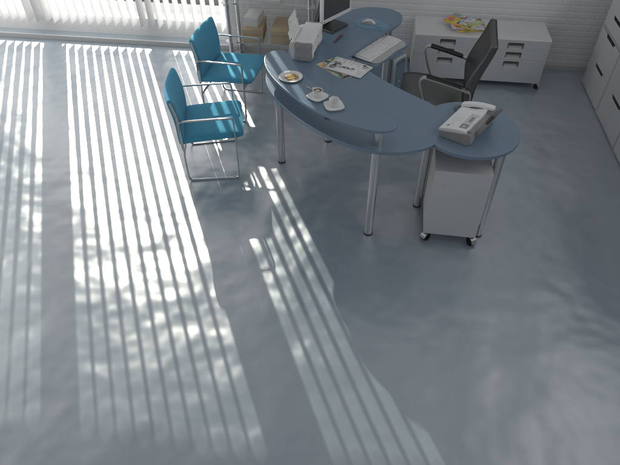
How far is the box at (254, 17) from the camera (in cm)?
528.2
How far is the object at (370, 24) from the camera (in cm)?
447.8
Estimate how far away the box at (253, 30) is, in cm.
535.9
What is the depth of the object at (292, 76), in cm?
354.0
